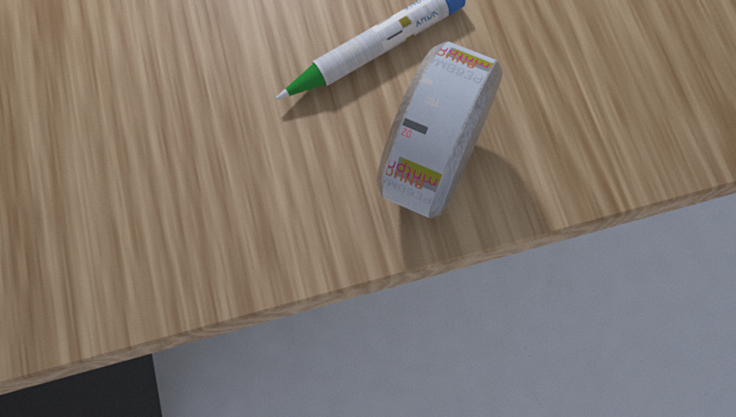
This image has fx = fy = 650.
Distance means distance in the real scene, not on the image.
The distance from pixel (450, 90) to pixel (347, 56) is 10.4 centimetres.
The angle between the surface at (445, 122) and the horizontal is 19°.
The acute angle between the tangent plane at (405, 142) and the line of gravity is 51°.
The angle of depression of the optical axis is 73°.
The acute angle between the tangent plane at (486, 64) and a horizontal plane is 38°.
